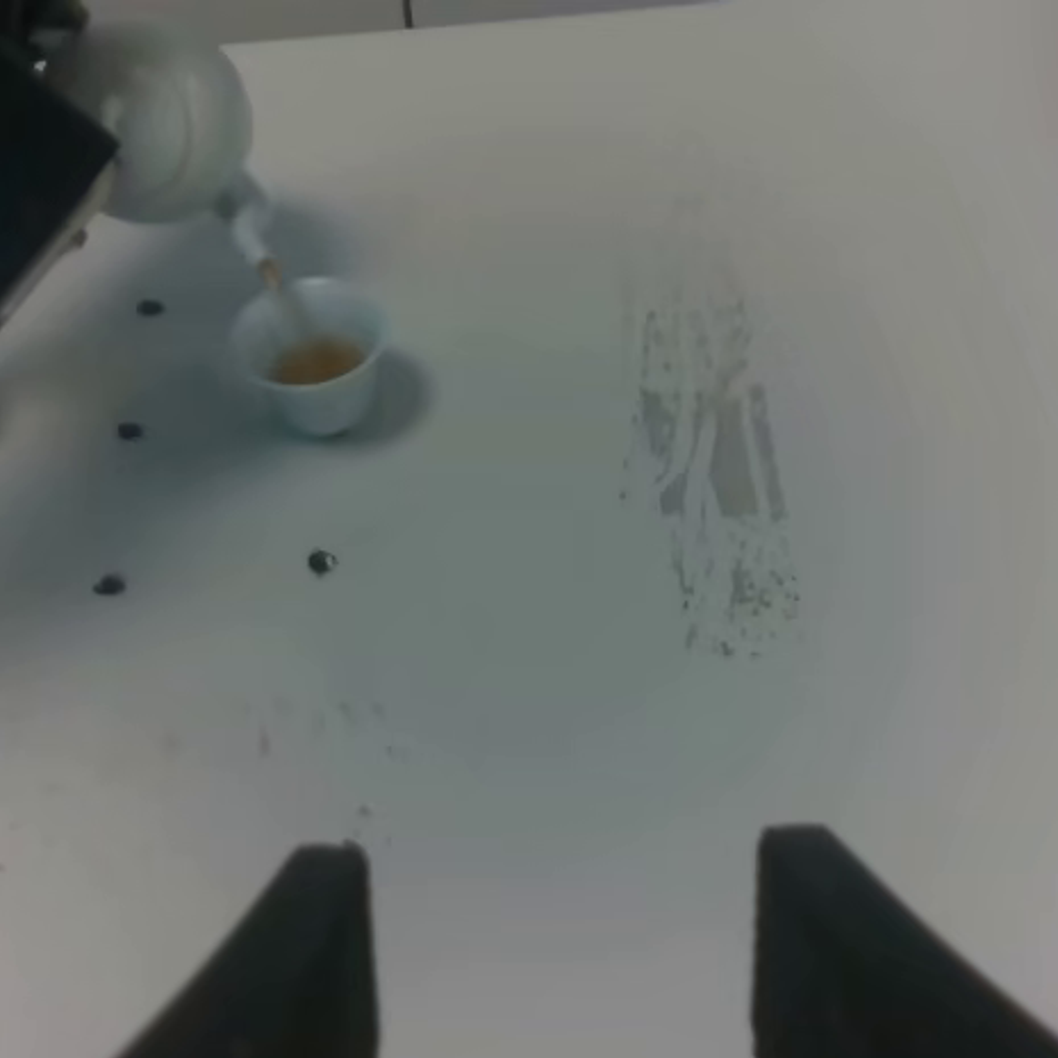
- need width of the cup seen at (321, 308)
Report lengths in mm. Tell me briefly.
- Just about 56 millimetres.
- If I'm looking through this camera, how far away is the cup seen at (321, 308), in mm? Tell me briefly.
- I'd say 497 millimetres.
